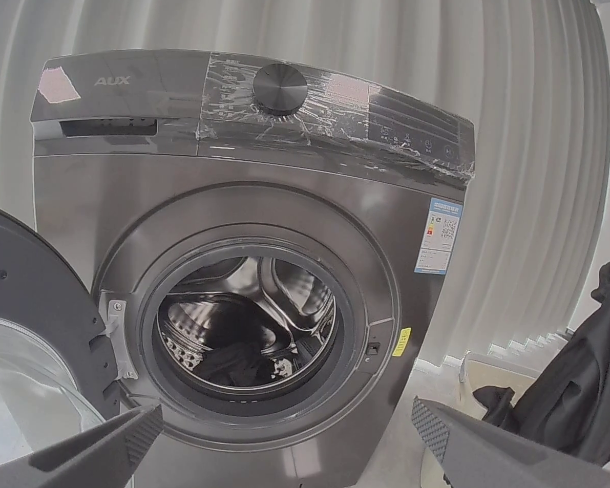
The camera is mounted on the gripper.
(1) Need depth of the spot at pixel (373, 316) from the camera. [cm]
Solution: 39 centimetres
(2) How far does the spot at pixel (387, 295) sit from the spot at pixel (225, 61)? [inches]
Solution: 15 inches
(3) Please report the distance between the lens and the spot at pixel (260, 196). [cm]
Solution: 31 centimetres
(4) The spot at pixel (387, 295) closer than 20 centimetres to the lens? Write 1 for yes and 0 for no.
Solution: 0
